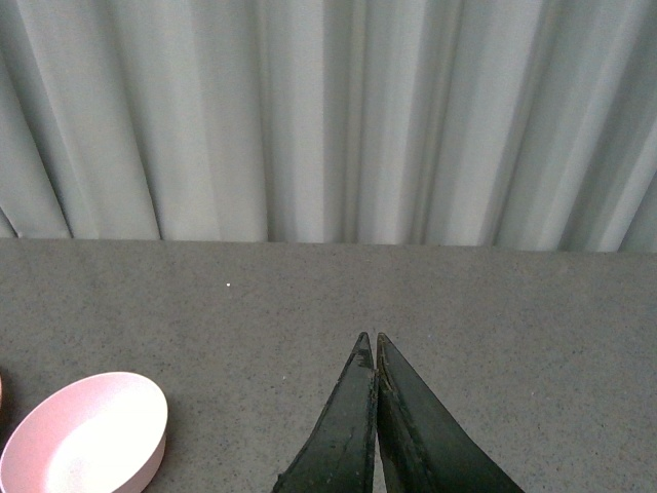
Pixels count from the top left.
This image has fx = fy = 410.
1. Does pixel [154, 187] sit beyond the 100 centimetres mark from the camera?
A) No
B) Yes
A) No
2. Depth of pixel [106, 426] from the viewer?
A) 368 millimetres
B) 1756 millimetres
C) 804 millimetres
A) 368 millimetres
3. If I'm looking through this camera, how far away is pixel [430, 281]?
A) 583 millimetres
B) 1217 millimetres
A) 583 millimetres
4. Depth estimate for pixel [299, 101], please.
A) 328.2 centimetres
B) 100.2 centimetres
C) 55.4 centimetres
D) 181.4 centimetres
C) 55.4 centimetres
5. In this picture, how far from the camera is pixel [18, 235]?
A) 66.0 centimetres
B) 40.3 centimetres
A) 66.0 centimetres
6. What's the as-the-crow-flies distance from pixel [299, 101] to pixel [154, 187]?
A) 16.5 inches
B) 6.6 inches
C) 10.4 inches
C) 10.4 inches
